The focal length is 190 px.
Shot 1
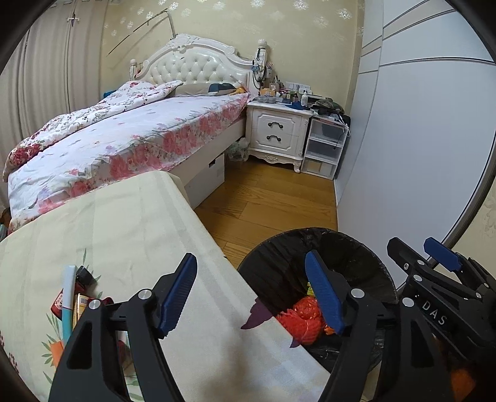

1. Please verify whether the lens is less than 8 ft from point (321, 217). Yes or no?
yes
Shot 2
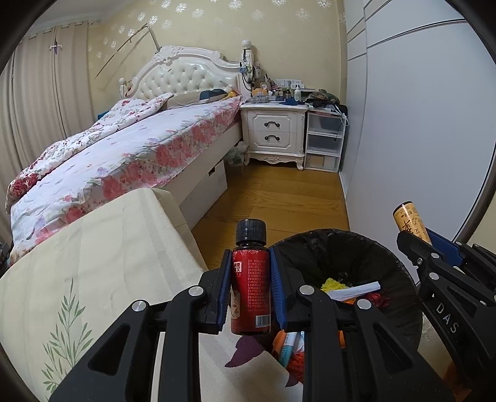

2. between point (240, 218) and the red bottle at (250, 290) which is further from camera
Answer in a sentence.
Point (240, 218) is more distant.
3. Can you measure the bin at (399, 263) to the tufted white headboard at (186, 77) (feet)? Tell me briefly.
Close to 7.2 ft.
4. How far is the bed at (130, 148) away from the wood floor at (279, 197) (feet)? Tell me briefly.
Close to 3.2 ft.
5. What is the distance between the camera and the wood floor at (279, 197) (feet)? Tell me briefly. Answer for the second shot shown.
4.2 ft.
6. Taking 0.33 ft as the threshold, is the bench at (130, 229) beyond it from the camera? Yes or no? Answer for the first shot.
yes
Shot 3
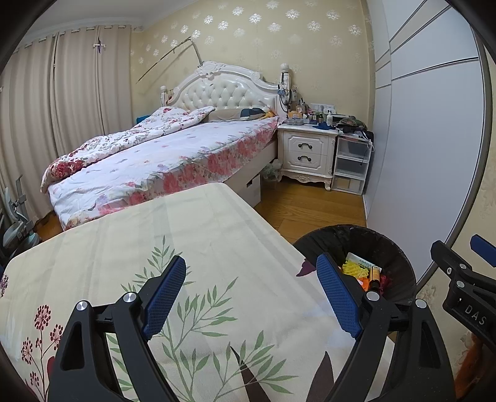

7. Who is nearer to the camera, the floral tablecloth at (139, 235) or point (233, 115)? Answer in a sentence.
That's the floral tablecloth at (139, 235).
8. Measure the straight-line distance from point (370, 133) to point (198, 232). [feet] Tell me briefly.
approx 5.7 ft
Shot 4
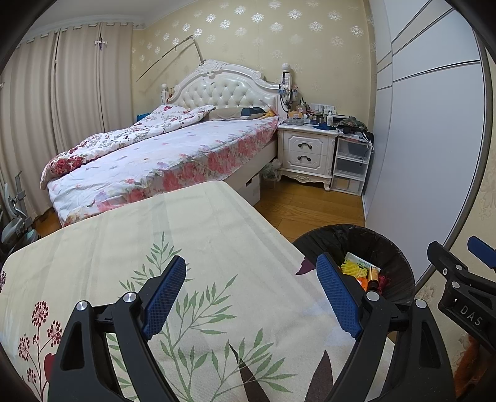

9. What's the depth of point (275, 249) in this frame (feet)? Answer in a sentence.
It's roughly 0.8 ft from the lens.
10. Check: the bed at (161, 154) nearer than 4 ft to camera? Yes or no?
yes
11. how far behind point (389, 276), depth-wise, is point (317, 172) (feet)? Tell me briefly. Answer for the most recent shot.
Just about 4.3 ft.
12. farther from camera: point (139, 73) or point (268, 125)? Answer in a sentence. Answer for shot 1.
Point (139, 73) is the farther one.
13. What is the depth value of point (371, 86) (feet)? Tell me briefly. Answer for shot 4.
Close to 4.3 ft.
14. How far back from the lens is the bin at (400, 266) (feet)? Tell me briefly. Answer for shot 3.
Roughly 0.9 ft from the viewpoint.
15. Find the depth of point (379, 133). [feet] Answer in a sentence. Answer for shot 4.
Point (379, 133) sits about 3.7 ft away.
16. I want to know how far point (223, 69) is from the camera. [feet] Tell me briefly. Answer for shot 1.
Roughly 5.0 ft.
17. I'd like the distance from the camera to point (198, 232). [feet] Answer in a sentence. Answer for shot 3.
I'd say 1.0 ft.
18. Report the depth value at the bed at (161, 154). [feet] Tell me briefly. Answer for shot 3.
Close to 2.6 ft.
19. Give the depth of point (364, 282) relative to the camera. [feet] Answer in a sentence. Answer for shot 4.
That's 1.0 ft.
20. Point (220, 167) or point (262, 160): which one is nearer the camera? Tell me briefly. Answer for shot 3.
point (220, 167)
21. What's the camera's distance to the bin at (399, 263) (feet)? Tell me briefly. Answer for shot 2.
Close to 0.7 ft.
